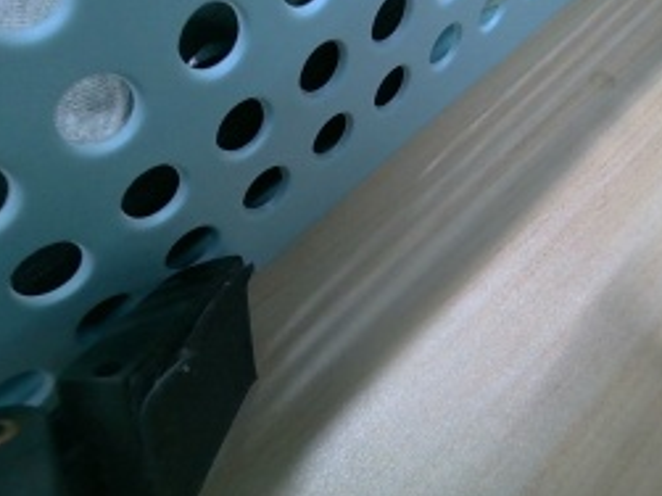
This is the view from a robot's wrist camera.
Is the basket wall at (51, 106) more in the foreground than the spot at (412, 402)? Yes.
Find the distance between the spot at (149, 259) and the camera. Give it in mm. Depth: 81 millimetres.
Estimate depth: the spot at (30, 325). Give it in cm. About 7.7 centimetres from the camera.
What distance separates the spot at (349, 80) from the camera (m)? I'd estimate 0.093 metres.
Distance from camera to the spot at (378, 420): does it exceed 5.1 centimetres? Yes.
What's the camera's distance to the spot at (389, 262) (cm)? Approximately 11.3 centimetres.
